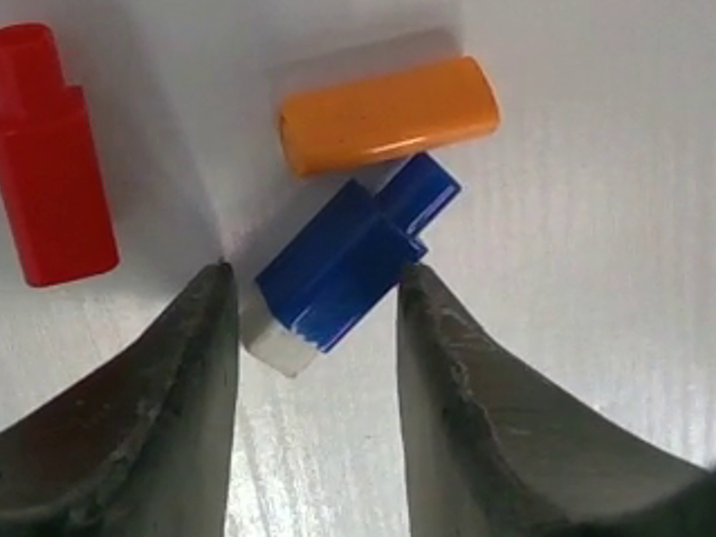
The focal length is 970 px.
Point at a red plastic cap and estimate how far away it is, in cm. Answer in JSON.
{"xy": [46, 160], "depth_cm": 12.3}
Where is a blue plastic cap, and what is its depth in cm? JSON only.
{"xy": [353, 261], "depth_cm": 14.5}
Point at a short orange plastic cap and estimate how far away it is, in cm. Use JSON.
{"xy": [387, 115], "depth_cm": 13.6}
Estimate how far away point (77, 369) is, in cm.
14.9
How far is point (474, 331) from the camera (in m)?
0.112
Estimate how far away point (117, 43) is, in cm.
12.8
